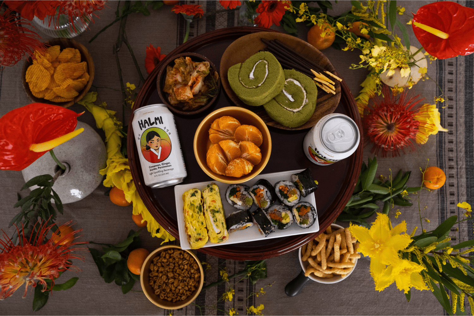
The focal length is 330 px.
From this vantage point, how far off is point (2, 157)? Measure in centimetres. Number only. 37.2
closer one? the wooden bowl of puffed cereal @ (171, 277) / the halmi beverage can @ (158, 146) halmi beverage can
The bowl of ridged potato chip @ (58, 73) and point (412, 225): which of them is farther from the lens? point (412, 225)
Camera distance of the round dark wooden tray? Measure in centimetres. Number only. 52.5
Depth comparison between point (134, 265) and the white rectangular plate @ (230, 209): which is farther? point (134, 265)
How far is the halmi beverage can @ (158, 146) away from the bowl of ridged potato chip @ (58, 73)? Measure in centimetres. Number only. 25.4
